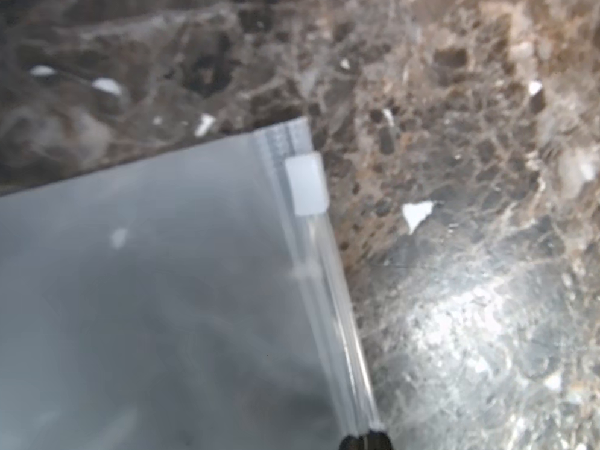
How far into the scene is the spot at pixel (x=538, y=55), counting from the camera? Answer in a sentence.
In camera coordinates, the spot at pixel (x=538, y=55) has a depth of 3.4 in.

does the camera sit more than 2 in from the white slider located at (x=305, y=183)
yep

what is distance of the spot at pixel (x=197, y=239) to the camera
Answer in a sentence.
Along the camera's viewing axis, the spot at pixel (x=197, y=239) is 3.7 in out.

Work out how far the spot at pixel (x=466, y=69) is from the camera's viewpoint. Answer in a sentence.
The spot at pixel (x=466, y=69) is at a depth of 3.5 in.

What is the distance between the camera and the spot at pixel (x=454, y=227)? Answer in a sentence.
The distance from the camera to the spot at pixel (x=454, y=227) is 3.7 in.

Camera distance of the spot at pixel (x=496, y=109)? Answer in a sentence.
The spot at pixel (x=496, y=109) lies at roughly 3.5 in from the camera.

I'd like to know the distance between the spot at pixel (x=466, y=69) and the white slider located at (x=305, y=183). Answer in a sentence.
The white slider located at (x=305, y=183) lies at a distance from the spot at pixel (x=466, y=69) of about 1.7 in.

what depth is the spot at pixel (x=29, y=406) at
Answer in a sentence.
The spot at pixel (x=29, y=406) has a depth from the camera of 4.0 in.

